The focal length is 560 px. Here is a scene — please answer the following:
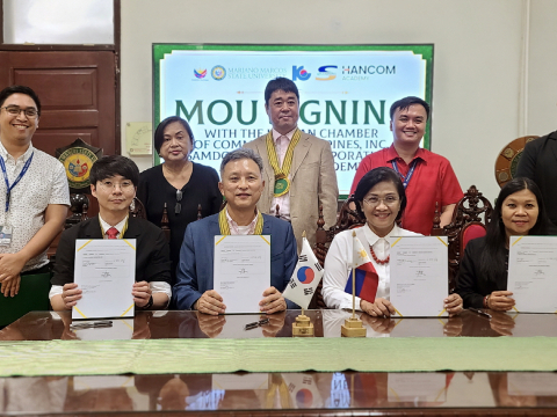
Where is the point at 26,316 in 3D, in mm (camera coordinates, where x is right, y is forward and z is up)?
(-914, 2063, -393)

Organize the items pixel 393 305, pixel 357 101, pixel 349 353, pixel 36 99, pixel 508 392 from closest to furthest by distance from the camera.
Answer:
pixel 508 392 → pixel 349 353 → pixel 393 305 → pixel 36 99 → pixel 357 101

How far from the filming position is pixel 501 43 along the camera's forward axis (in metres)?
4.43

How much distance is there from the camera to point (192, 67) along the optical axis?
439cm

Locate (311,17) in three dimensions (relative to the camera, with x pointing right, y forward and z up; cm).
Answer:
(26, 443, 151)

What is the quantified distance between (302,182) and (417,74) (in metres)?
1.71

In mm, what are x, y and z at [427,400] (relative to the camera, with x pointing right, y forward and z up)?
(330, 1227, -425)

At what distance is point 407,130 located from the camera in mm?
3189

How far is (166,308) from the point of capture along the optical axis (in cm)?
236

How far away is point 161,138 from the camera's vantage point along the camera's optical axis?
3083 millimetres

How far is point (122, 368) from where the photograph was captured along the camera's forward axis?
1.43 m

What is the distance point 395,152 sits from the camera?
331cm

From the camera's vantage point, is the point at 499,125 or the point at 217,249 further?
the point at 499,125

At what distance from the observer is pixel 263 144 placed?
11.0ft

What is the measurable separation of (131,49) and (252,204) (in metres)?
2.67

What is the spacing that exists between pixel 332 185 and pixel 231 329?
1.65 meters

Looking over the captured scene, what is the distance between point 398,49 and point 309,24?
0.73 m

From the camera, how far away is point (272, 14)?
4434 millimetres

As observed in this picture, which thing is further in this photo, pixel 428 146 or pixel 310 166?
pixel 428 146

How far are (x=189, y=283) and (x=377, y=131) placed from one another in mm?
2568

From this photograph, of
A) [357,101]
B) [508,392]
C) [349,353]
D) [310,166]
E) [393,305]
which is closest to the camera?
[508,392]

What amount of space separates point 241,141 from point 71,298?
104 inches
